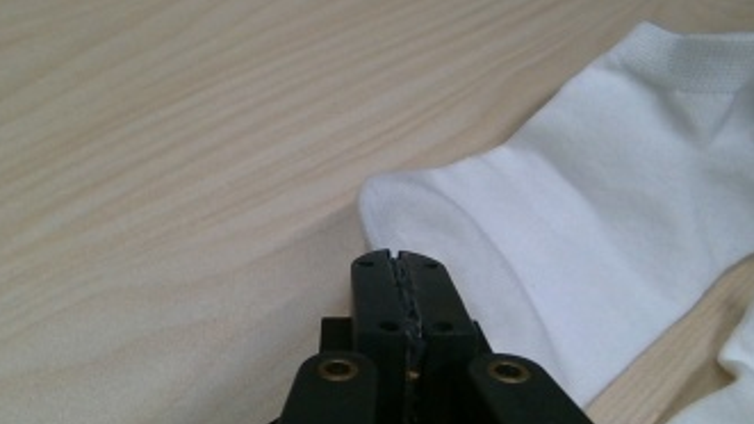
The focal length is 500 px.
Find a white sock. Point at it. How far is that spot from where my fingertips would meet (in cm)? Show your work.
Where the fingertips would meet: pixel (395, 302), depth ≈ 11.4 cm
White sock: pixel (659, 174), depth ≈ 16.8 cm
Ahead = object depth - fingertip depth = 16.8 - 11.4 = 5.4 cm
Right of the fingertips ≈ 9.5 cm
Down from the fingertips ≈ -4.0 cm
Total distance = sqrt(ahead^2 + right^2 + down^2) = sqrt(5.4^2 + 9.5^2 + (-4.0)^2) = 11.6 cm
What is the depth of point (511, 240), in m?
0.16
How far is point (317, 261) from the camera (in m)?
0.15
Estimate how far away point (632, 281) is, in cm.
15.6
